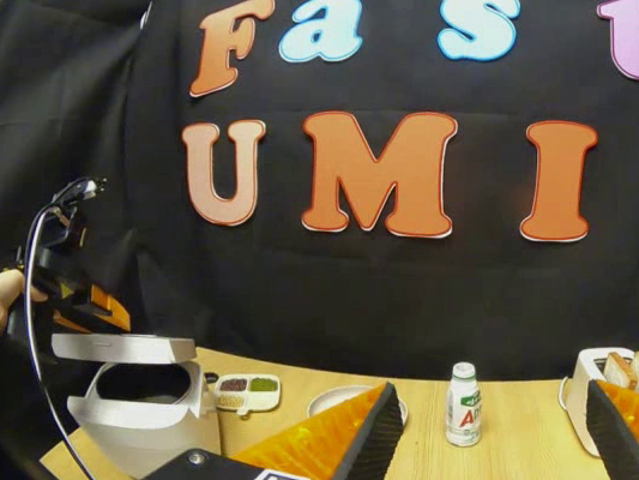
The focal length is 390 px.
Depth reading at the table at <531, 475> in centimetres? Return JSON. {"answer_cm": 43.7}
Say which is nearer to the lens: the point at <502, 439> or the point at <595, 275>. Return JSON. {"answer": "point at <502, 439>"}
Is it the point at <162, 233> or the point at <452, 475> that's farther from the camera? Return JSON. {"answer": "point at <162, 233>"}
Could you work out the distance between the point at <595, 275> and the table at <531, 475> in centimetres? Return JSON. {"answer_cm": 55.1}
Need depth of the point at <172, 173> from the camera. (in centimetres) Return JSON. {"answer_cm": 112.2}
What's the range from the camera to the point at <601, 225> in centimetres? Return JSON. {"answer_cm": 68.3}
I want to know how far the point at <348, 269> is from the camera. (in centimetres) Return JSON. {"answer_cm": 94.1}
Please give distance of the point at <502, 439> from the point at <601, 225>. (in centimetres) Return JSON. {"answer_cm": 57.8}
